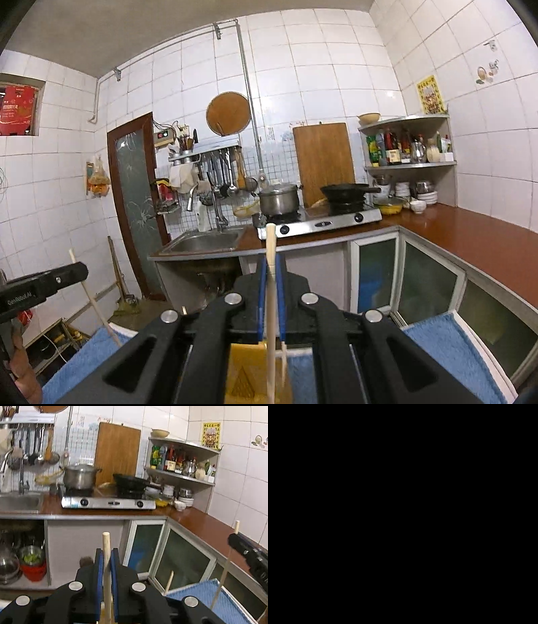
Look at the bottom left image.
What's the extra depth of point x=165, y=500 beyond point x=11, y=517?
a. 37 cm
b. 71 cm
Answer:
b
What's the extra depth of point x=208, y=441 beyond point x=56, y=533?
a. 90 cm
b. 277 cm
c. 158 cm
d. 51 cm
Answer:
d
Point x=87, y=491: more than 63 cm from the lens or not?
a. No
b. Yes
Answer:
b
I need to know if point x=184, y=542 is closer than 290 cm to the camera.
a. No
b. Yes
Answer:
b
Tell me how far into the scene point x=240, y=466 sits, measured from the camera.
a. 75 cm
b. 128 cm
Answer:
b
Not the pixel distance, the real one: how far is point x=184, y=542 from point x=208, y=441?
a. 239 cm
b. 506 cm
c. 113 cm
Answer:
c
